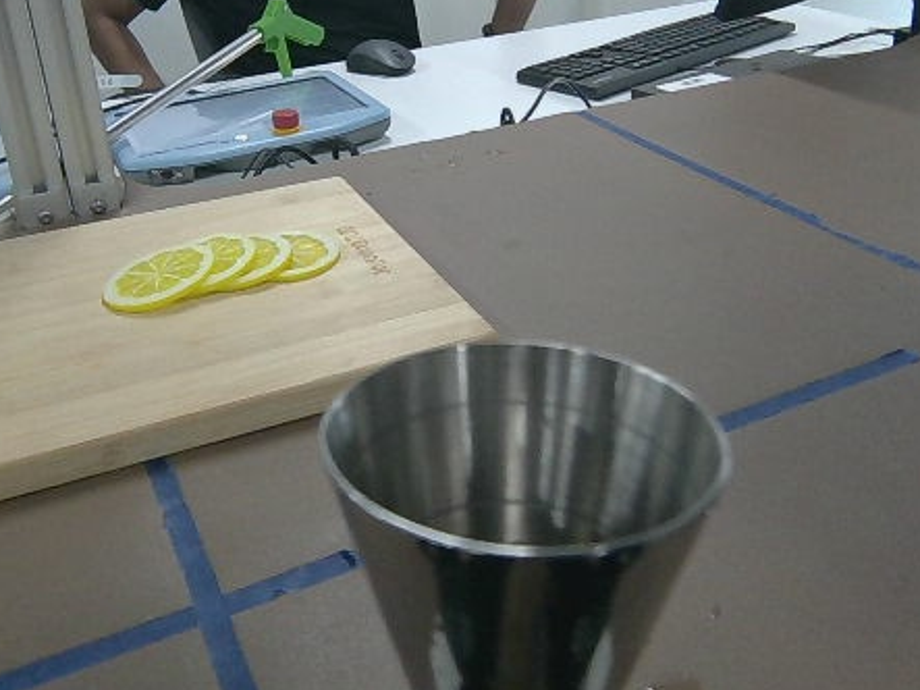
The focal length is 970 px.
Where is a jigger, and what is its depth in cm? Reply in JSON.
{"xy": [526, 487], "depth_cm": 14.7}
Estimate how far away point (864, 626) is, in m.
0.30
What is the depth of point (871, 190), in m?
0.62
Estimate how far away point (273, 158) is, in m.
1.01
